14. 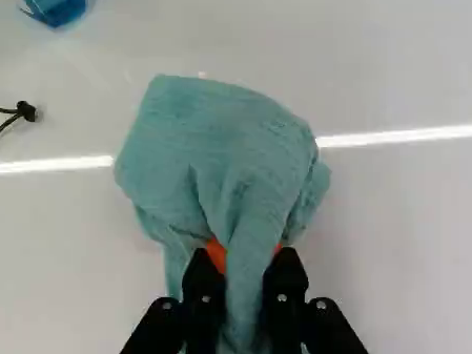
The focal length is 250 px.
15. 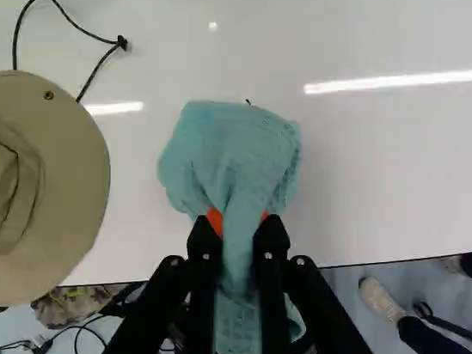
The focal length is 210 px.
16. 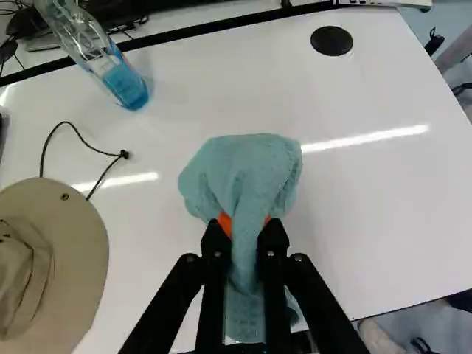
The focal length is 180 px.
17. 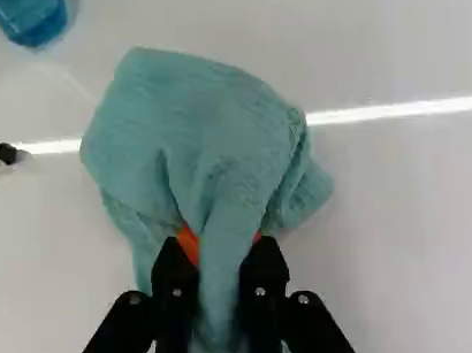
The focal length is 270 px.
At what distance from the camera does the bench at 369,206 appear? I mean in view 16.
Approx. 0.281 metres.
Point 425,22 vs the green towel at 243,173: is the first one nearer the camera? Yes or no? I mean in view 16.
No.
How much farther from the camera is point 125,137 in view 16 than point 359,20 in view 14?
0.077 metres.
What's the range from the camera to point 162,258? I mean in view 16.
Approx. 0.274 metres.
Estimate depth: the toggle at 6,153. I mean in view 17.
Approx. 0.199 metres.
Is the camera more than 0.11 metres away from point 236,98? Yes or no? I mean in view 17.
Yes.
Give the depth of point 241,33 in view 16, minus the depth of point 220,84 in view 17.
0.245 metres.
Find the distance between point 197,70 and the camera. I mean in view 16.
Approx. 0.378 metres.
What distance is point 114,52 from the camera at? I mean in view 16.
Approx. 0.268 metres.
